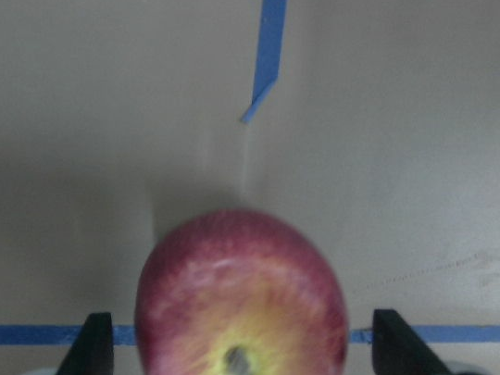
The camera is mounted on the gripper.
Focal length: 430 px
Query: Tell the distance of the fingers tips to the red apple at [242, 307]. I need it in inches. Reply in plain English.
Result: The distance separating the red apple at [242, 307] from the fingertips is 1.5 inches.
